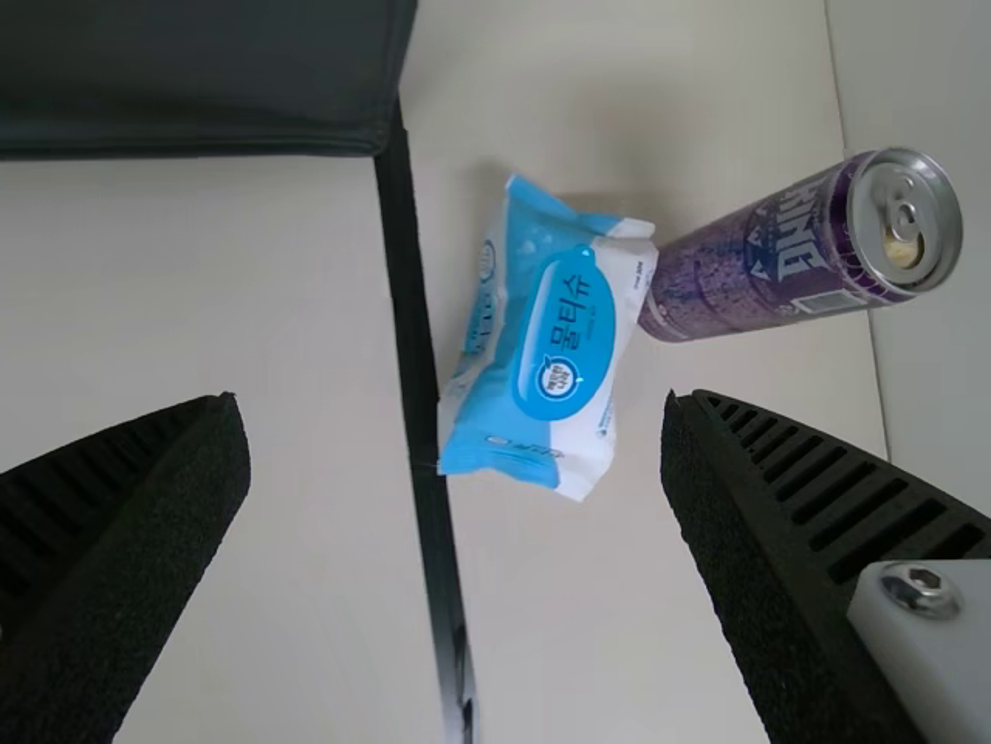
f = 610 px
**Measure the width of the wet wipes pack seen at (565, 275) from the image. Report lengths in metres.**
0.081 metres.

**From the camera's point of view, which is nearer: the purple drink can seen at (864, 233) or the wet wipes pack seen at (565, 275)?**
The purple drink can.

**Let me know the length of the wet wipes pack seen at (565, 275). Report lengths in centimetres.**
13.7 centimetres.

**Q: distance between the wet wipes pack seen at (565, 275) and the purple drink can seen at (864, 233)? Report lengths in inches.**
4.7 inches.

